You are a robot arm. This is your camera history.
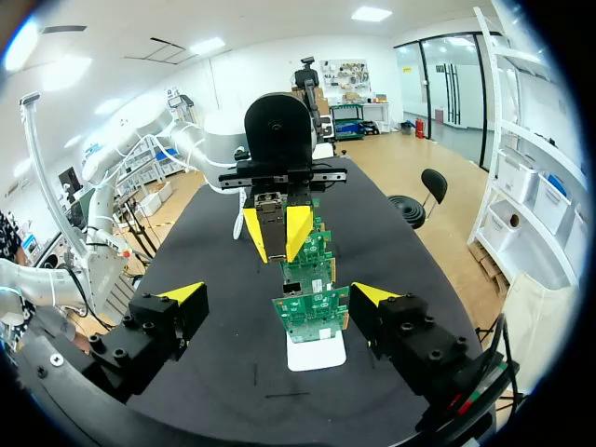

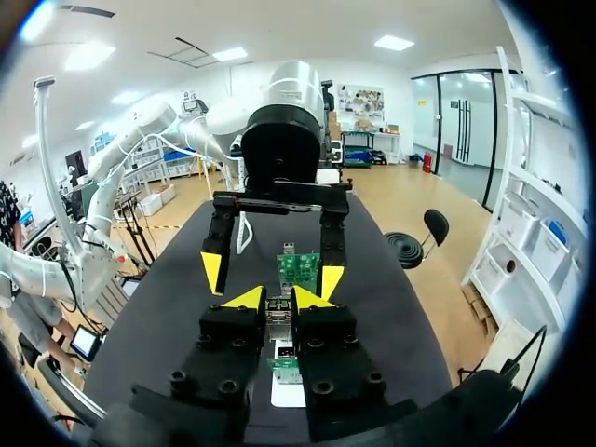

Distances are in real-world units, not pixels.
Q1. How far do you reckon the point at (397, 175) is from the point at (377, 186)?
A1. approx. 90 cm

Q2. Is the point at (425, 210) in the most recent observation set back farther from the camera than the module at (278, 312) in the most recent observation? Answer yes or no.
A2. yes

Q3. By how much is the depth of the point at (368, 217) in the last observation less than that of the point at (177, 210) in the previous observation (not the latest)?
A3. 188 cm

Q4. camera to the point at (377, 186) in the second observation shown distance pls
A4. approx. 286 cm

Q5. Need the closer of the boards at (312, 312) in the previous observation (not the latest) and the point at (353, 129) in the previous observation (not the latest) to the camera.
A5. the boards at (312, 312) in the previous observation (not the latest)

